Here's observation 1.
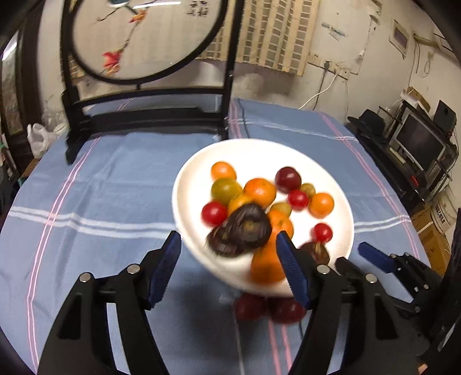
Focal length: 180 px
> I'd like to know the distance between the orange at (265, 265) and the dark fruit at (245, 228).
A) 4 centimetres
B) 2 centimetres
A) 4 centimetres
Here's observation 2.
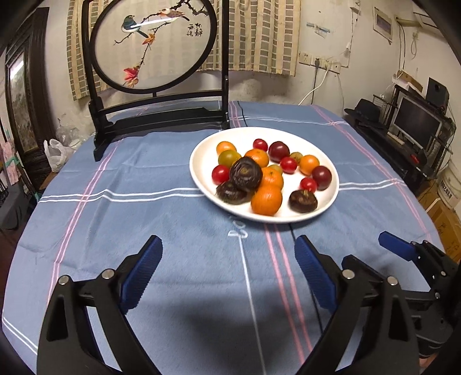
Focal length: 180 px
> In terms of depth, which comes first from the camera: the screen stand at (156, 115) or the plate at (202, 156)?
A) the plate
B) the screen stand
A) the plate
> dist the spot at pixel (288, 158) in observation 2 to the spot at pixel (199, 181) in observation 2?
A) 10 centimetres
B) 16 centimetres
B) 16 centimetres
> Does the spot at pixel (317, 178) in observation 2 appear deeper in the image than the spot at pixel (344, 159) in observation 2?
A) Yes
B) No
B) No
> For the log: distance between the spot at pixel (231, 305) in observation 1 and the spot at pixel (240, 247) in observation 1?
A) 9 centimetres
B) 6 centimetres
B) 6 centimetres
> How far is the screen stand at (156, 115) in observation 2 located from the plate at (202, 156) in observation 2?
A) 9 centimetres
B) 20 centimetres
B) 20 centimetres
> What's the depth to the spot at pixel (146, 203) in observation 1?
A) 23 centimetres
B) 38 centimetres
A) 23 centimetres
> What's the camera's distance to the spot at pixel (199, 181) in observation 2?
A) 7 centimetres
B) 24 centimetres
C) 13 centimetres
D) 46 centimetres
B) 24 centimetres
